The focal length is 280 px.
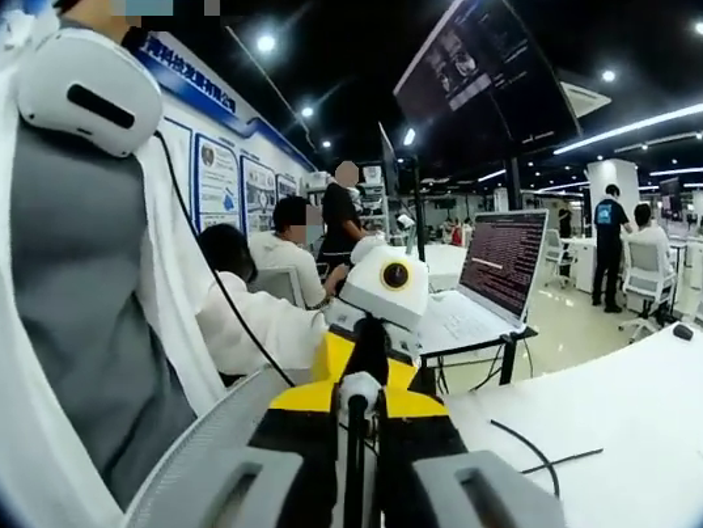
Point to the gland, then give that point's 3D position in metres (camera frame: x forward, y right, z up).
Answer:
(356, 395), at (0.107, 0.002, -0.055)

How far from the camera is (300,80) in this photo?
2444 millimetres

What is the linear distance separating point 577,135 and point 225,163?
239.1 cm

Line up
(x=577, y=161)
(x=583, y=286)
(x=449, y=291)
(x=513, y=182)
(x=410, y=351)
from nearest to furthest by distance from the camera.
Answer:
(x=410, y=351) → (x=513, y=182) → (x=449, y=291) → (x=583, y=286) → (x=577, y=161)

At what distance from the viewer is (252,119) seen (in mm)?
2437

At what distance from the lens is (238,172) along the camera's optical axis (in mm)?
2327

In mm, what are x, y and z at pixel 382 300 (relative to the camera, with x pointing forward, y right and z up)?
(243, 28, -33)

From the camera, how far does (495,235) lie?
0.634 m

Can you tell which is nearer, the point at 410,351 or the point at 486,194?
the point at 410,351

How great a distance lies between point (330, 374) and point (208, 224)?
6.811 ft

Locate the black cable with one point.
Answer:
[354, 471]

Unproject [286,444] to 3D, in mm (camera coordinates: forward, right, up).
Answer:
(65, -19, -52)

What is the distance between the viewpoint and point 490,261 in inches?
25.18

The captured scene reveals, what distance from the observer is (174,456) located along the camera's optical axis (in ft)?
0.447

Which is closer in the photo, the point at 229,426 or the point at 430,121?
the point at 229,426

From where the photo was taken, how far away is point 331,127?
372.2 cm

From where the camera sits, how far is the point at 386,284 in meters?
0.243

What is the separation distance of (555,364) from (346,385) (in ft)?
7.669

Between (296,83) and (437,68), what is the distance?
2574mm
